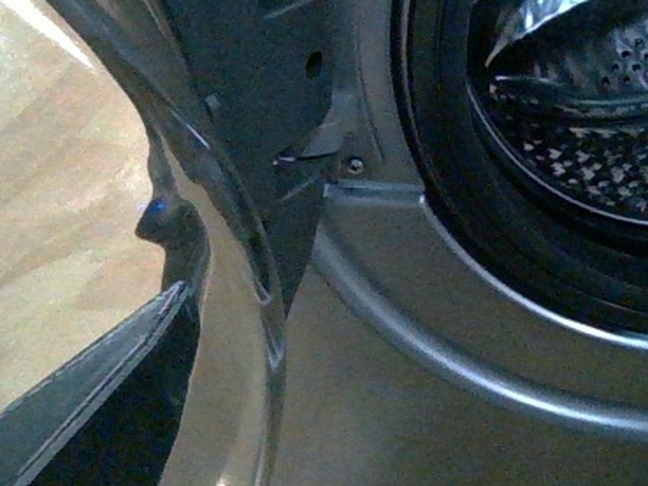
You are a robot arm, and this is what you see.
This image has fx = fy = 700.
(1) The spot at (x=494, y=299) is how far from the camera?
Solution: 42.4 centimeters
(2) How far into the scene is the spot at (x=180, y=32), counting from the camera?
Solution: 22.1 centimeters
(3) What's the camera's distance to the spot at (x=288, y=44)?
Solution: 27.6 centimeters
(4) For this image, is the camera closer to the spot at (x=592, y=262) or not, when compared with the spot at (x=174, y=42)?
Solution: no
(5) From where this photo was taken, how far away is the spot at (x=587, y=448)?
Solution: 48.9 centimeters
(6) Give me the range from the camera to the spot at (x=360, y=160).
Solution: 37.5 centimeters
